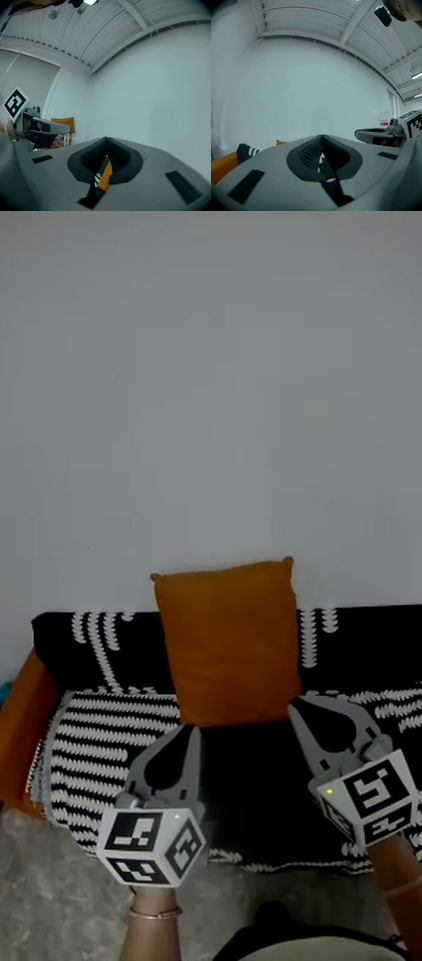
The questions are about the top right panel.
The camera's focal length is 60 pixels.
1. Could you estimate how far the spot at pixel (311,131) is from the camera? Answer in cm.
72.3 cm
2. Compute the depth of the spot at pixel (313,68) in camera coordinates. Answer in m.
0.902 m
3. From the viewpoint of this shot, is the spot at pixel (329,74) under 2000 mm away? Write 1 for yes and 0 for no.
1
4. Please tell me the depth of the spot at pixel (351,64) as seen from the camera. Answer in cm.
115.2 cm
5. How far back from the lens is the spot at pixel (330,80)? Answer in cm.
92.5 cm
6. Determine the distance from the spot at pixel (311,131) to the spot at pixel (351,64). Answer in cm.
159.0 cm
